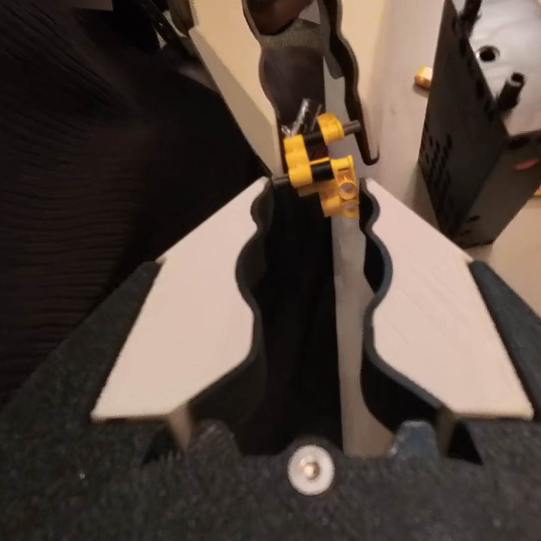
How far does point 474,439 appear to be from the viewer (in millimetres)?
60

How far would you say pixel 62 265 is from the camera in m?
0.20

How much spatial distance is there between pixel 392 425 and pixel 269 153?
4.14 inches

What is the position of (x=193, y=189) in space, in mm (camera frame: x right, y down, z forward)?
(-45, -54, 252)

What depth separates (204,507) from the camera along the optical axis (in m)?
0.05

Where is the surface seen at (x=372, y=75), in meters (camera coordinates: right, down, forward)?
(0.041, -0.077, 0.141)

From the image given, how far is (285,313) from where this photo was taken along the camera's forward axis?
0.21 m

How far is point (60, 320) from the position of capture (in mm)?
200

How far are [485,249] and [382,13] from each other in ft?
0.39

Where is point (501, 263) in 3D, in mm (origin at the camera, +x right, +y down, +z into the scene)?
(114, -4, 180)

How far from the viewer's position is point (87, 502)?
0.06m

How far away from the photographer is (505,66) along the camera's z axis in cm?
9.6

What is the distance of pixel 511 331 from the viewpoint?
0.07 m

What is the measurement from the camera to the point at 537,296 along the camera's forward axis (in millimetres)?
173
